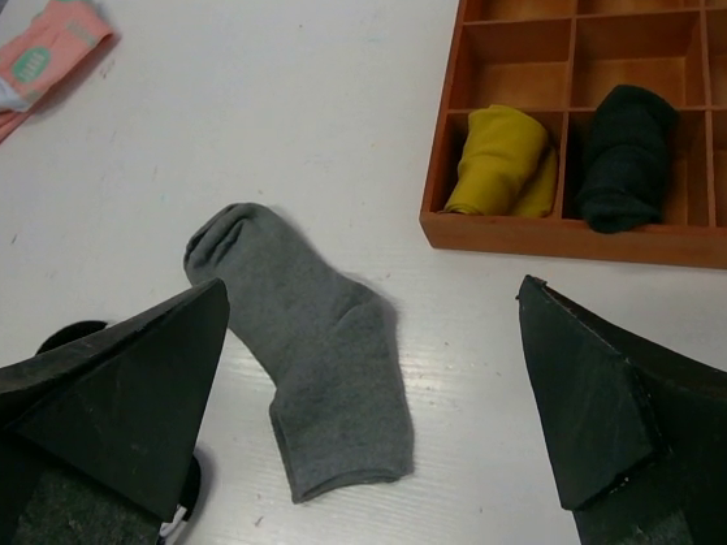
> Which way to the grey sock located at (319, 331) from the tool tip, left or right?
left
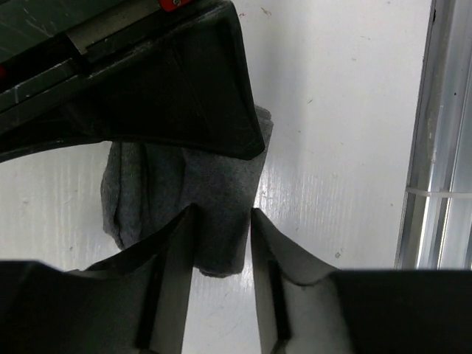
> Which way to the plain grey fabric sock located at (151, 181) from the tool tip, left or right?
left
